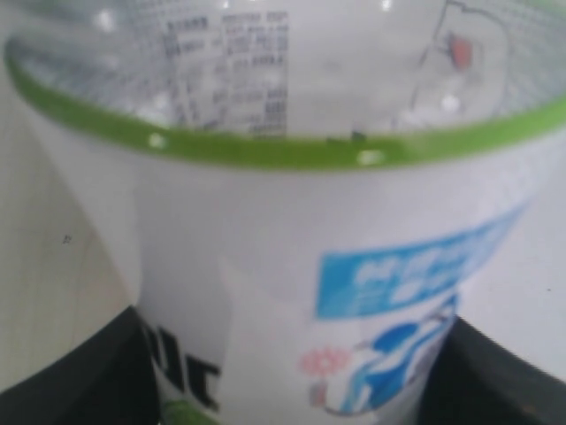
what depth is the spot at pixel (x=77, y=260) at 20.8 centimeters
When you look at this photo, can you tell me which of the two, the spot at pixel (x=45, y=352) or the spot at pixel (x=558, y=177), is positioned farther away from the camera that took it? The spot at pixel (x=558, y=177)
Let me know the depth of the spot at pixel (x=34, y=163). 24.7 centimeters
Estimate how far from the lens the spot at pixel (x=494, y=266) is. 22.4 centimeters
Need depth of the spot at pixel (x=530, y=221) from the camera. 24.6 centimeters
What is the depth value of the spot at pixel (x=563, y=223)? 24.8 centimeters
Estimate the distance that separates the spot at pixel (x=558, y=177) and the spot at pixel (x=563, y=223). 3.9 centimeters
